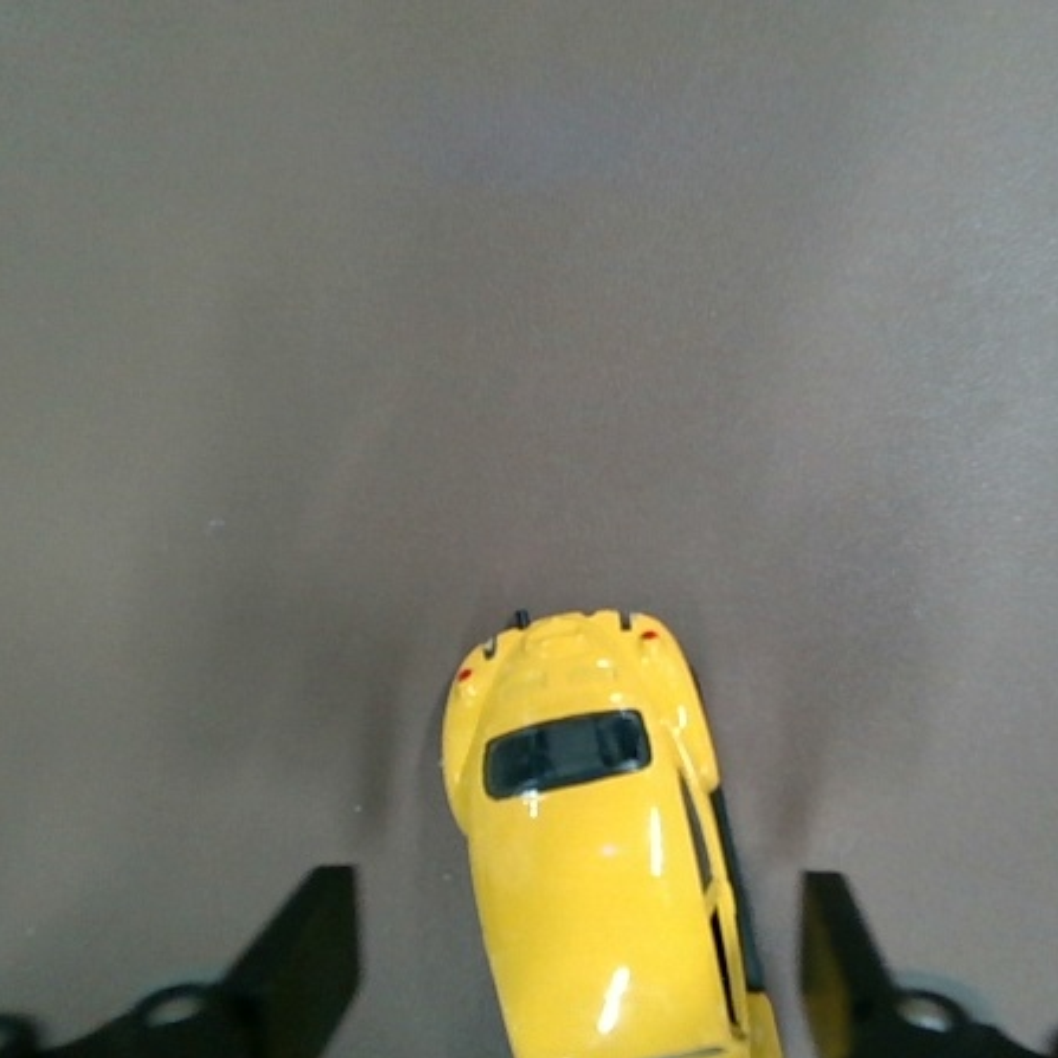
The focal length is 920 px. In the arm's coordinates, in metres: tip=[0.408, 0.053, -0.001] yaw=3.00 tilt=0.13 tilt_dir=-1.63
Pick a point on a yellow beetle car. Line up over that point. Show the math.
Yellow beetle car: pixel (581, 775)
Going straight down, the gripper lands at: (586, 905)
Error right in the picture ≈ 0.001 m
Error up in the picture ≈ 0.027 m
Picture right, in the arm's axes = (cos(yaw), sin(yaw)) = (cos(3.00), sin(3.00)) = (-0.990, 0.141)
Picture up, in the arm's axes = (-sin(yaw), cos(yaw)) = (-0.141, -0.990)
Move = error right × picture right + error up × picture up = 0.001 × (-0.990, 0.141) + 0.027 × (-0.141, -0.990) = (-0.005, -0.027) m
Target = tip + move = (0.408, 0.053) + (-0.005, -0.027) = (0.403, 0.026) m
Distance to move = √((-0.005)² + (-0.027)²) = 0.027 m
Lined up before the move (within 0.02 m)? 0.027 ≥ 0.02, so no
